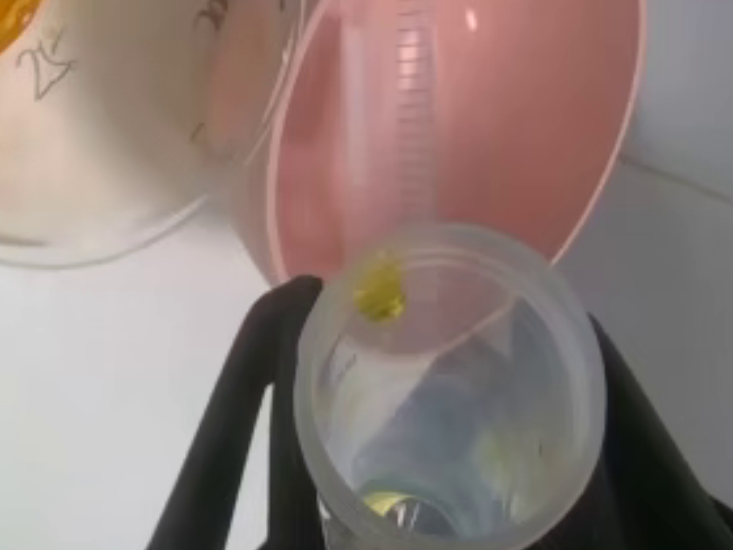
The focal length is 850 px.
Q1. Report the depth difference of the pink bowl seen at x=537, y=30 with respect to pixel x=37, y=174. No need to be exact. Say it as you would aloud.
A1. five centimetres

Q2. Looking at this photo, what's the depth of pixel x=687, y=14? No need to be exact. Say it as you would aloud.
A2. thirty-six centimetres

Q3. Which sits further from the lens, pixel x=100, y=312 or pixel x=92, y=17?
A3. pixel x=100, y=312

Q4. distance from camera to pixel x=401, y=184? No need to be exact. Say it as you would aloud.
A4. thirty centimetres

Q5. Identify the one closer to the camera: pixel x=247, y=14 or pixel x=496, y=66.
A5. pixel x=247, y=14

